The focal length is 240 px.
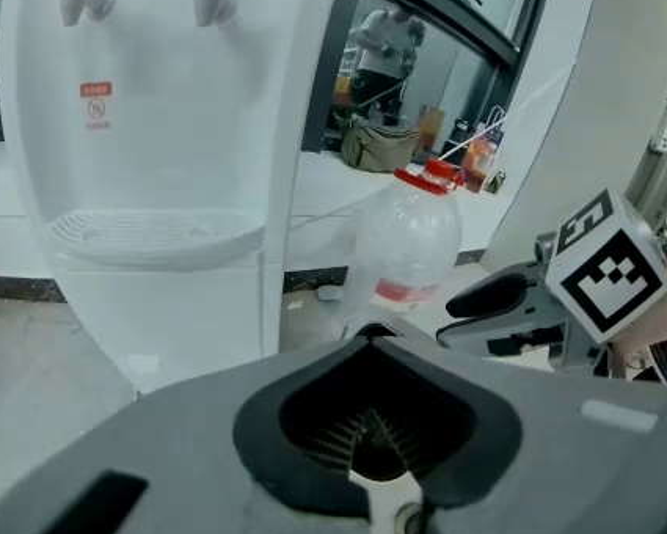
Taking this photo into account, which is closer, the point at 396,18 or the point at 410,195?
the point at 410,195

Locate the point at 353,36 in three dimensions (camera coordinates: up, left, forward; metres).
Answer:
(0.859, -0.047, 0.638)

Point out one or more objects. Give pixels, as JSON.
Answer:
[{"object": "white water dispenser", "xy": [165, 60]}]

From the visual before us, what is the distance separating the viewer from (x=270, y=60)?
15.6 centimetres

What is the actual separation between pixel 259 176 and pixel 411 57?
3.473ft

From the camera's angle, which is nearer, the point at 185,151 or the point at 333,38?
the point at 185,151

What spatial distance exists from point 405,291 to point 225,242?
0.431 meters

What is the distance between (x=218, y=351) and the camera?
0.388m

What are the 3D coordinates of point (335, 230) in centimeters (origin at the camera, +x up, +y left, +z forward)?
(10.4, -0.3, 67.0)

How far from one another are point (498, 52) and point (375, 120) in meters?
0.683

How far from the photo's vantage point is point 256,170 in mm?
225

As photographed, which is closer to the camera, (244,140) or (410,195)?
(244,140)

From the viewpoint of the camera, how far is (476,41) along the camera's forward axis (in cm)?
61.2

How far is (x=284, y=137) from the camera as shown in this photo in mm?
194

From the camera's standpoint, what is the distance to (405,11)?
0.573 m

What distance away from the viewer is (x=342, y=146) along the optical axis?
713 millimetres

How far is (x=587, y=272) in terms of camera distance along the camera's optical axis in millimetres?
88

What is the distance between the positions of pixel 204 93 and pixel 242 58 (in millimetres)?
45
